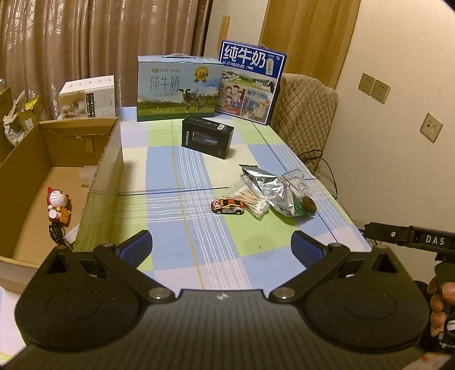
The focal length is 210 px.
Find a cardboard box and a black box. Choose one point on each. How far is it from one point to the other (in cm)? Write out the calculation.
Cardboard box: pixel (174, 88), depth ≈ 60.2 cm
Black box: pixel (202, 135), depth ≈ 52.5 cm
Gap across the image ≈ 19.9 cm
Depth gap = 60.2 - 52.5 = 7.7 cm
Total distance = sqrt(gap across the image^2 + depth gap^2) = sqrt(19.9^2 + 7.7^2) = 21.3 cm
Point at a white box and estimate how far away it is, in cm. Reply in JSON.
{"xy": [87, 98], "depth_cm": 49.1}
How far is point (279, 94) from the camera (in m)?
0.783
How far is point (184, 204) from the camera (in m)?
0.412
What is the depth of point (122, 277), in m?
0.065
